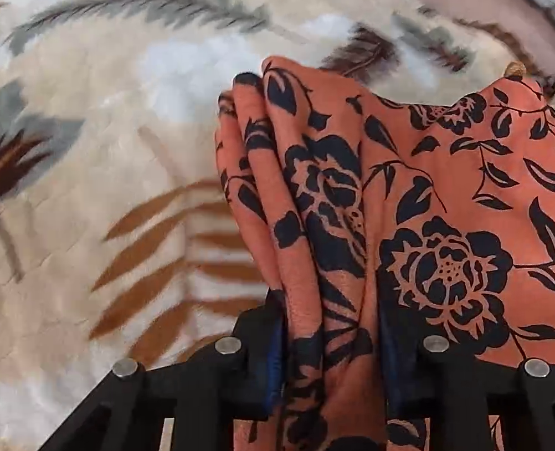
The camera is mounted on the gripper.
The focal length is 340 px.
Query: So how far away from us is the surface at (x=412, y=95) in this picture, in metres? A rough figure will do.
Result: It's 0.31 metres away.
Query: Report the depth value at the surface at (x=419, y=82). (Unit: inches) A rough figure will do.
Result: Looks like 13 inches.
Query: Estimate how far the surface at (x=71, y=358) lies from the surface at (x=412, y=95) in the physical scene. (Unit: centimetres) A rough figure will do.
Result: Somewhere around 36 centimetres.
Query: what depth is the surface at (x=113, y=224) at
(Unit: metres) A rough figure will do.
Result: I'd say 0.16 metres.
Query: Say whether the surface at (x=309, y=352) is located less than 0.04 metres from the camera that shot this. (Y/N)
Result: N.
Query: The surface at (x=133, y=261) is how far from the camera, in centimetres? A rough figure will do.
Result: Estimated at 15 centimetres.
